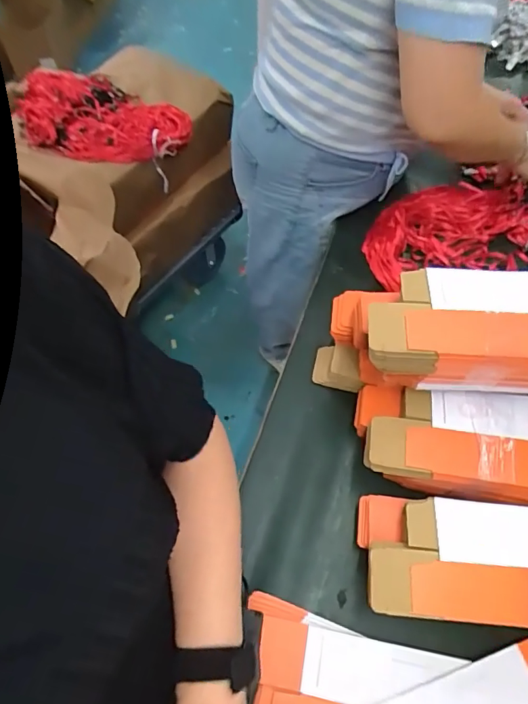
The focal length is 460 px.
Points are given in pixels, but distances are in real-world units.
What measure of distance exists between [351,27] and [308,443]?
54.2 cm

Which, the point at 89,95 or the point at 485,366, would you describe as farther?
the point at 89,95

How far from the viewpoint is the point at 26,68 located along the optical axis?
2240mm

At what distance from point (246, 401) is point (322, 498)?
2.912 feet

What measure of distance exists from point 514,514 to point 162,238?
3.652ft

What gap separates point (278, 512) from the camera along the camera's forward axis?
591 mm

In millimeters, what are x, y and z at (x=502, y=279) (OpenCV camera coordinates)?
(279, -85, 538)

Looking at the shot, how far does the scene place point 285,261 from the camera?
36.96 inches

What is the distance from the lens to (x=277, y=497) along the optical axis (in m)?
0.600

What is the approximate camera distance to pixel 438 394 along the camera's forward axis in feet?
1.832

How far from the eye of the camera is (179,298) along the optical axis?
169.8 cm

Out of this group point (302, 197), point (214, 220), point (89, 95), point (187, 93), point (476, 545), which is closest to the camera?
point (476, 545)

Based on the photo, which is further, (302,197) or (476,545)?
(302,197)

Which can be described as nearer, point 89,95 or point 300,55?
point 300,55

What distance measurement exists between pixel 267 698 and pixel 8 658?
37.4 cm

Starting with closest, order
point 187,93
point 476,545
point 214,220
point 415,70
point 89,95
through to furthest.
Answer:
1. point 476,545
2. point 415,70
3. point 89,95
4. point 187,93
5. point 214,220

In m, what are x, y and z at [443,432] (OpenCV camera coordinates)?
(0.211, 0.095, 0.543)

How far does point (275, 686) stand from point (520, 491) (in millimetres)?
340

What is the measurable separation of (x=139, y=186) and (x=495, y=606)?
1.135 meters

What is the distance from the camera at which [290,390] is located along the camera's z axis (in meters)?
0.669

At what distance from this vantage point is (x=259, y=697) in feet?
1.582

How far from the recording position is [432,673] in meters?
0.489

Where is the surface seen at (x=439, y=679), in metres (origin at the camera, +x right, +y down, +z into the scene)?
(0.185, 0.345, 0.485)
